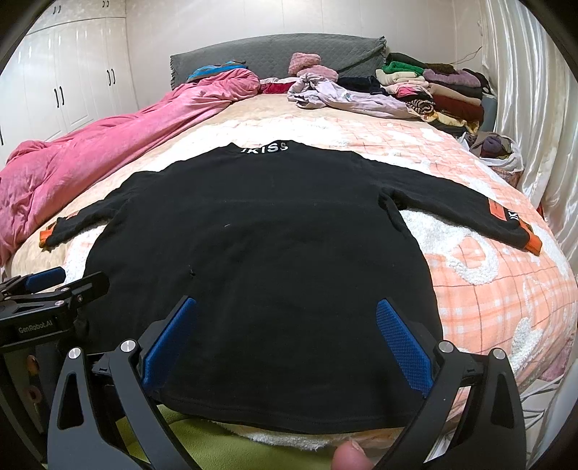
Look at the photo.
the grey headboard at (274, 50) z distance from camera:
58.8 inches
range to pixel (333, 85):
38.0 inches
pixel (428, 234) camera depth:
8.9 inches
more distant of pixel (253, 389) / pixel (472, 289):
pixel (472, 289)
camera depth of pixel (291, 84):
56.2 inches
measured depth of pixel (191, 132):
27.8 inches
